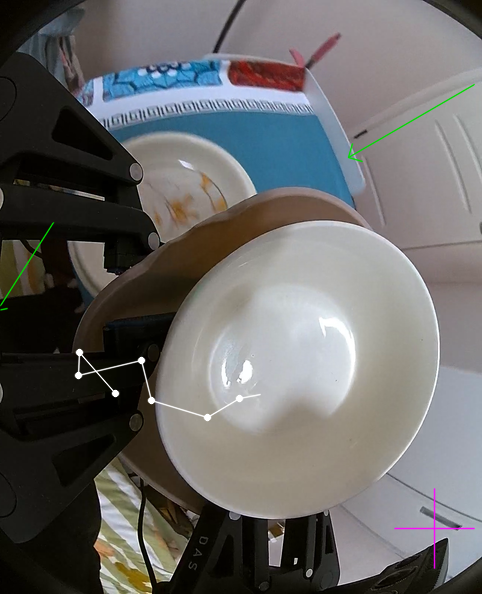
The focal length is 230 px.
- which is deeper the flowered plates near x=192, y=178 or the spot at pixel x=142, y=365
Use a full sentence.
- Seen from the camera, of the flowered plates near x=192, y=178 and the spot at pixel x=142, y=365 the further one is the flowered plates near x=192, y=178.
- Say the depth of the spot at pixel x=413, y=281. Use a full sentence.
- The distance from the camera to the spot at pixel x=413, y=281 is 9.0 cm.
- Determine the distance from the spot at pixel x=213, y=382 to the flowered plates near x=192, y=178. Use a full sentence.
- distance from the spot at pixel x=213, y=382 to the flowered plates near x=192, y=178 is roughly 21.6 cm
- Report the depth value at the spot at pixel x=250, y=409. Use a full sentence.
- The camera sees the spot at pixel x=250, y=409 at a depth of 12.4 cm.
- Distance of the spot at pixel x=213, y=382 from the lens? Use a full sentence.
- Relative to the camera, the spot at pixel x=213, y=382 sits at a depth of 11.9 cm.
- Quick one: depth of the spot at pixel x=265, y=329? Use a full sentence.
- From where the picture was taken, the spot at pixel x=265, y=329 is about 12.7 cm away.
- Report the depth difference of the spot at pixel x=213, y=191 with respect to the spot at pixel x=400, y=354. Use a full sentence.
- The range offset of the spot at pixel x=213, y=191 beyond the spot at pixel x=400, y=354 is 13.0 cm.
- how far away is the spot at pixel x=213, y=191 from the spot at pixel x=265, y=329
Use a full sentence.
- The 3D distance between the spot at pixel x=265, y=329 and the spot at pixel x=213, y=191 comes to 18.3 cm.
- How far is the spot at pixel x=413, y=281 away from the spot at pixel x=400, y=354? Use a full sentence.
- Taking depth into account, the spot at pixel x=413, y=281 and the spot at pixel x=400, y=354 are 4.5 cm apart.
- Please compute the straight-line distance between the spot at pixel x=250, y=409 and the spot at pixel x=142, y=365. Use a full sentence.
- Taking depth into account, the spot at pixel x=250, y=409 and the spot at pixel x=142, y=365 are 7.8 cm apart.
